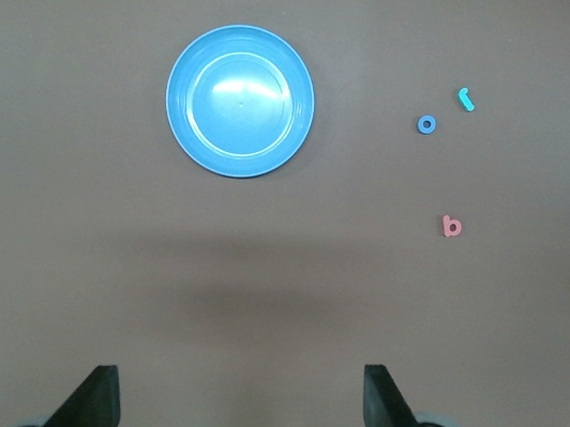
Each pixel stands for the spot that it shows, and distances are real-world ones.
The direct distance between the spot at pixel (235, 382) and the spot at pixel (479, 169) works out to 19.1 inches.
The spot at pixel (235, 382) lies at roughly 25.2 inches from the camera.
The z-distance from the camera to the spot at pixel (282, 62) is 22.0 inches.
